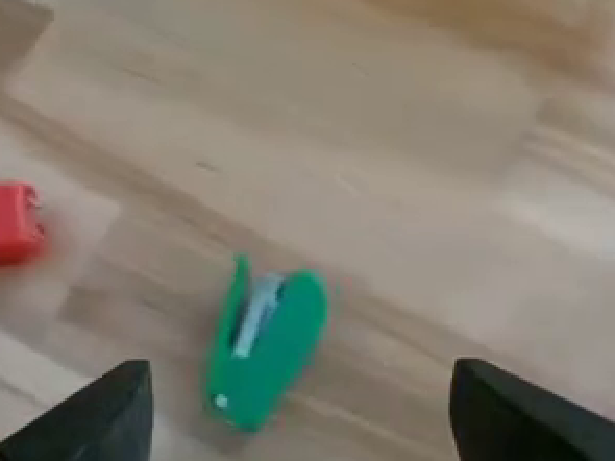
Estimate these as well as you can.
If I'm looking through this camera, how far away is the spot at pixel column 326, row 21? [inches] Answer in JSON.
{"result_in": 8.1}
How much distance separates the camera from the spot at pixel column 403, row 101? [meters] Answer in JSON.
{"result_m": 0.197}
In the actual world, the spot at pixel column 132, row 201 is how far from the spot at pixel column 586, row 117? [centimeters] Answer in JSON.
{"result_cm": 12.9}
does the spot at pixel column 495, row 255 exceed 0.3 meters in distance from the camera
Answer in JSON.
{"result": false}
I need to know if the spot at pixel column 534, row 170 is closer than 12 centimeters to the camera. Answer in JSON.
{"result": false}
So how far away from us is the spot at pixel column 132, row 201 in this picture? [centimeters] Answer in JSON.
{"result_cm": 18.3}
